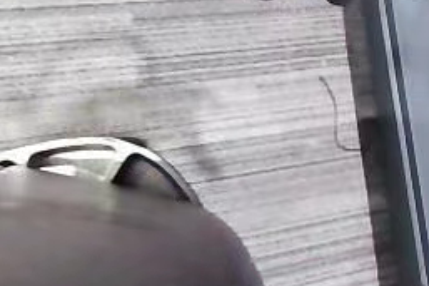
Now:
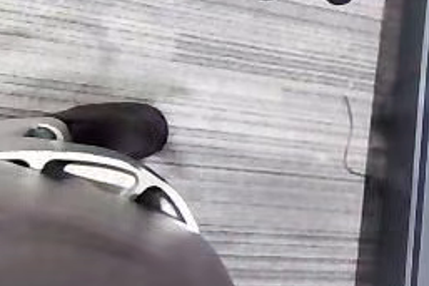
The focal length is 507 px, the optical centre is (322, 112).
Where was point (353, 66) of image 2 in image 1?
[321, 44]
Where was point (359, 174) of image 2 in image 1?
[354, 149]
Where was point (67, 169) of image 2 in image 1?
moved
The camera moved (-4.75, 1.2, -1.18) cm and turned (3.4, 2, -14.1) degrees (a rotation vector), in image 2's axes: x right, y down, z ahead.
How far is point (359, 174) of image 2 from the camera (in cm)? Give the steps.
In image 1: (354, 149)
Lens distortion: small
With the camera's turn undone = (354, 149) rotated by (-3.4, -2, 14.1) degrees = (323, 184)
Disparity in x = 323 - 359 = -36 px
Pixels from centre = 323 - 322 = 1 px
Depth = (focal length * move right - pixels from centre * move ahead) / disparity = (507 * (-4.75) - 1 * (-1.18)) / (-36) = (-2408.25 - (-1.18)) / (-36) = -2407.07 / (-36) = 66.9 cm
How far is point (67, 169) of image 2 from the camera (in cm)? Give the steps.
In image 1: it moved, so can't triangulate
Depth by eye ≈ 21.0 cm
